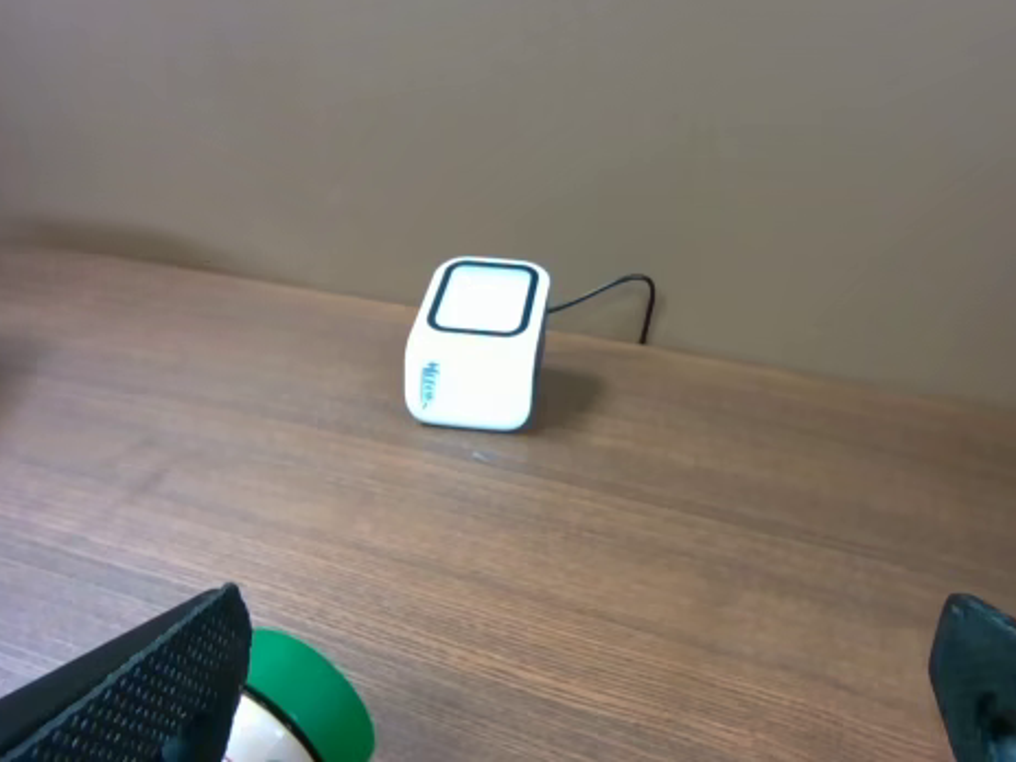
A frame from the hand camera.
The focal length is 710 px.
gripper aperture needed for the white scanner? 9.2 centimeters
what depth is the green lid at 22.9 centimeters
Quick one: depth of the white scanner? 48.0 centimeters
